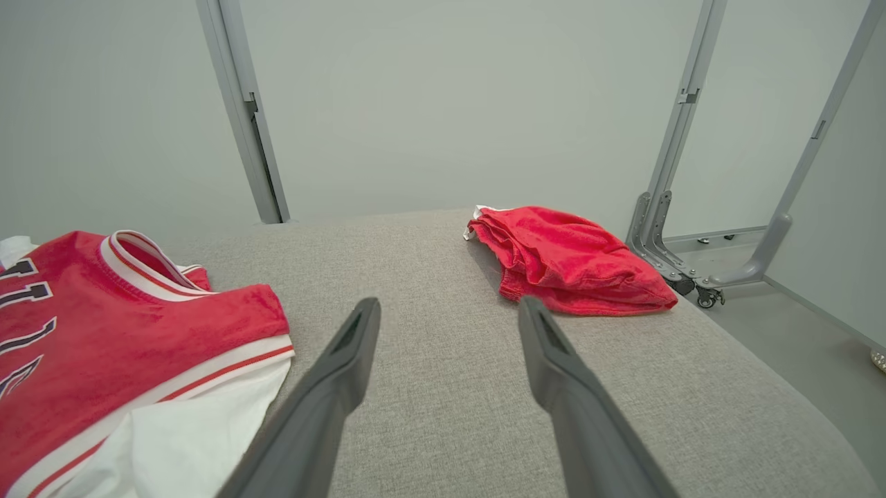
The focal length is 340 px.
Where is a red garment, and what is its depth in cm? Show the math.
Location: (570, 265)
Endpoints: (482, 242), (670, 289)
Size in pixels = √((670 - 482)² + (289 - 242)²) = 194 px
Actual size ≈ 16.9 cm
Depth = focal length × actual size / size in pixels = 340 × 16.9 / 194 = 29.6 cm
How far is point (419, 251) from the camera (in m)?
0.379
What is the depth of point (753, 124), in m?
0.931
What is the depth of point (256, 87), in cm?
65.2
